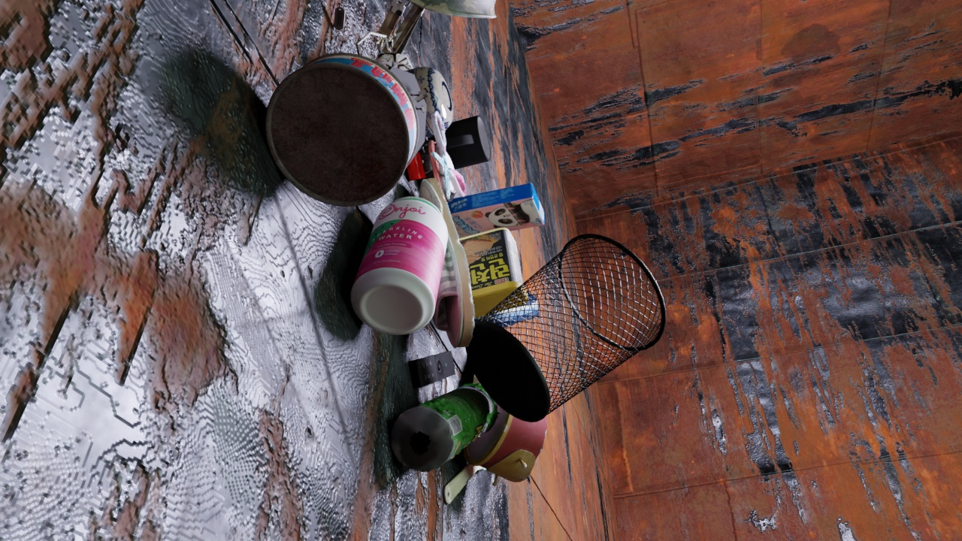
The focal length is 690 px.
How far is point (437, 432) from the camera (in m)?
0.800
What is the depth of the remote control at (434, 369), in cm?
91.6
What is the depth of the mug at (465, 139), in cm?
114.7
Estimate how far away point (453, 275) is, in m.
0.885
